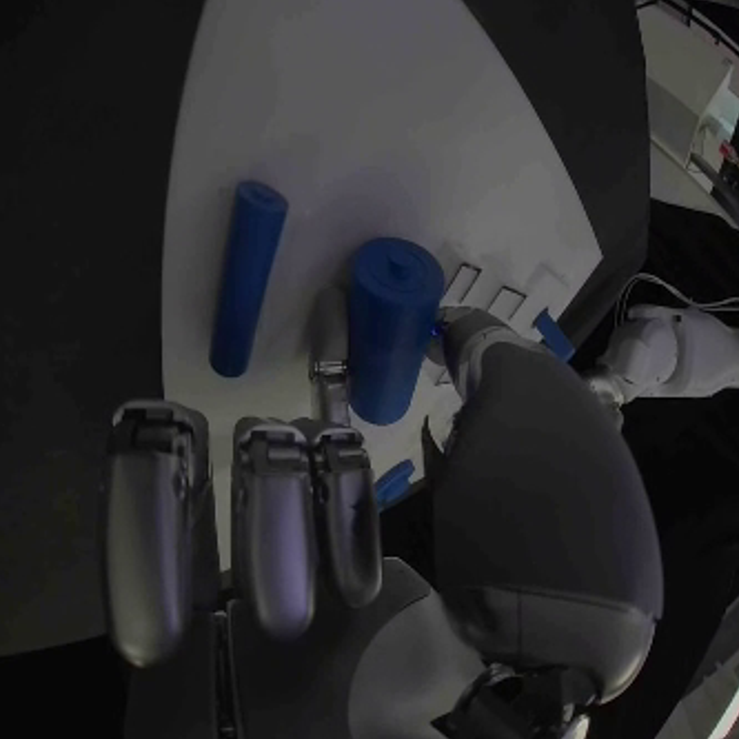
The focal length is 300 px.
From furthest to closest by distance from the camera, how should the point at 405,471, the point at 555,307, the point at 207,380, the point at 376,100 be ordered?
the point at 405,471, the point at 555,307, the point at 207,380, the point at 376,100

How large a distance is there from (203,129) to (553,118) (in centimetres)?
14.2

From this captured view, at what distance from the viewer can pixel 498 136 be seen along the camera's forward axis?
100 millimetres

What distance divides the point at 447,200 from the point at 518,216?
0.187ft

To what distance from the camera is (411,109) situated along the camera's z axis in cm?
7.9

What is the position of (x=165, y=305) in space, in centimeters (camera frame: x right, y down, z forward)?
(-6.2, -1.6, 7.9)

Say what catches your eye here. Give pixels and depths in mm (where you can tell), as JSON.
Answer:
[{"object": "short blue plastic cylinder", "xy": [387, 325]}, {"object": "slimmer blue peg", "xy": [247, 278], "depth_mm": 73}]

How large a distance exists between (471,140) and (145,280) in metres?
0.12

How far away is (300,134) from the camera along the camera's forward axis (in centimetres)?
7.0

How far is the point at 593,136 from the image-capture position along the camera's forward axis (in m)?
0.13

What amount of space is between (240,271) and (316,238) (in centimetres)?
3.0

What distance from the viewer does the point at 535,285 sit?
20.2 cm

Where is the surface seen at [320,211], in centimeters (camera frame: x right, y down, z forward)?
(-1.5, -3.9, 8.8)

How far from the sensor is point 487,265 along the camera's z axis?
152mm

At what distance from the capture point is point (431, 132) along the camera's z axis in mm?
87

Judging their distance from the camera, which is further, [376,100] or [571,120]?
[571,120]

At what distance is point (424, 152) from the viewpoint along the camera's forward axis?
0.09 m

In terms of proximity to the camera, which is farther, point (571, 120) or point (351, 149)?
point (571, 120)
